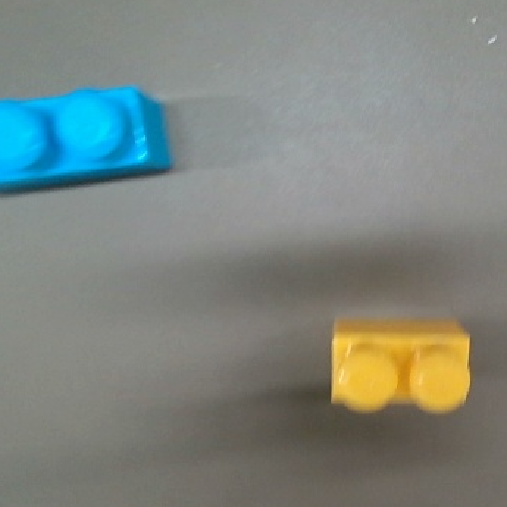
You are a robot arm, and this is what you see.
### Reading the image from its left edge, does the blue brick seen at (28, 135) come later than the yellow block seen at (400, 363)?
no

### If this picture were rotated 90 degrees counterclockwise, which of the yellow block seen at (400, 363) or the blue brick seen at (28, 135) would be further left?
the blue brick

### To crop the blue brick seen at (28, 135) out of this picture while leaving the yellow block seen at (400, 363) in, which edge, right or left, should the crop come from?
left

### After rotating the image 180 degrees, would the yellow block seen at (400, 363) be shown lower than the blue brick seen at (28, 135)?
no

